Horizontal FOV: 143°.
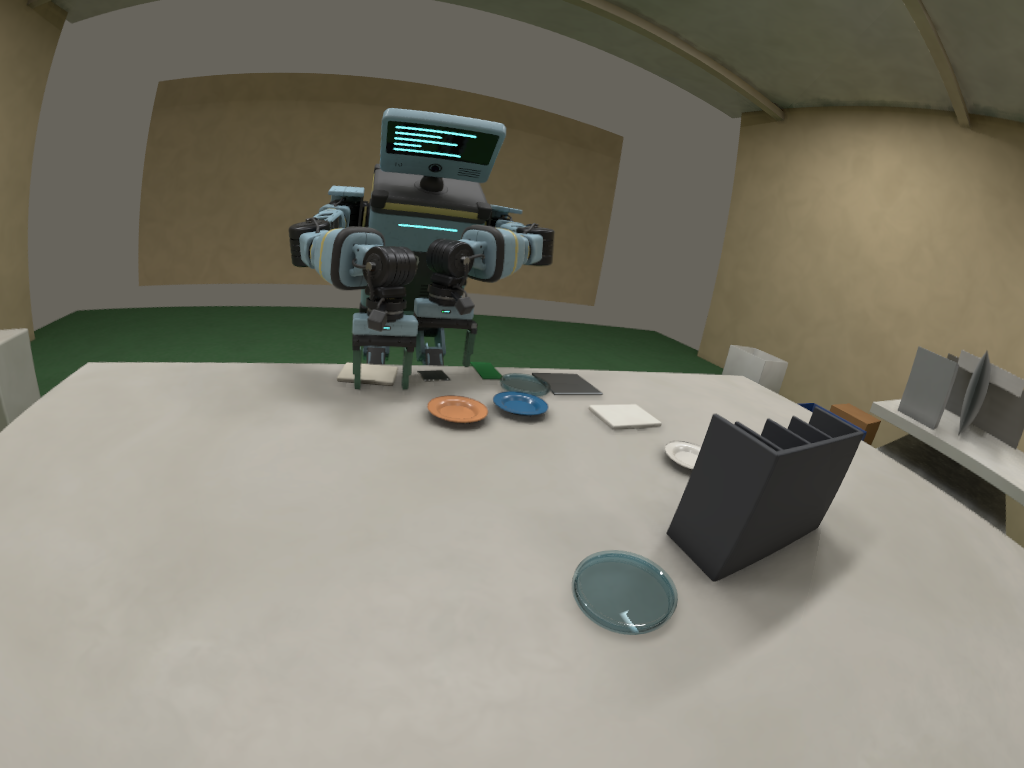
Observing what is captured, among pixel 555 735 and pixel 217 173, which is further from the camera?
pixel 217 173

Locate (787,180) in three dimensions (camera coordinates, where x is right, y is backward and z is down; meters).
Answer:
(3.375, -3.785, -2.493)

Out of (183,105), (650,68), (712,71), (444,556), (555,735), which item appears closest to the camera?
(555,735)

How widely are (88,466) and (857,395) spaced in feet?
16.535

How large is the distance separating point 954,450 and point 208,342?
5.036 meters

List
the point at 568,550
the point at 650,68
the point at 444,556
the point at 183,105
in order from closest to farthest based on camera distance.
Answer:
1. the point at 444,556
2. the point at 568,550
3. the point at 650,68
4. the point at 183,105

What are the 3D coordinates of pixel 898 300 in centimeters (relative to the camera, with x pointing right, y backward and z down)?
(381.0, -269.3, -82.3)

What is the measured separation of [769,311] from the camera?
14.035 ft

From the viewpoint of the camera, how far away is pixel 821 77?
2.499 m

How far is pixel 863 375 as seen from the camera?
3.125 metres

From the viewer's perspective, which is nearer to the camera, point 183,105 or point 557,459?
point 557,459

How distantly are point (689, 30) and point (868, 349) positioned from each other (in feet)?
12.068

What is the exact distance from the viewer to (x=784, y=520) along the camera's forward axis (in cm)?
38.1

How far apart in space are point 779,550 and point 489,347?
3.745m

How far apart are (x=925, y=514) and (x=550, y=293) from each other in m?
7.708

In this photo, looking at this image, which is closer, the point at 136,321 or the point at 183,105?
the point at 136,321

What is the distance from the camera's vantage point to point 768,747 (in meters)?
0.179

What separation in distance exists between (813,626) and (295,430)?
69.6cm

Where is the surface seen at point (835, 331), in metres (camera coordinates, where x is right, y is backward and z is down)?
(3.499, -3.437, -0.568)

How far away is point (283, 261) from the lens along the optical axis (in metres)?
5.926

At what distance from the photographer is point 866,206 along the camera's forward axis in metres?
2.878

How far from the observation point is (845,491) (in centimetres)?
57.5

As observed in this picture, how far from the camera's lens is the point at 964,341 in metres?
2.031
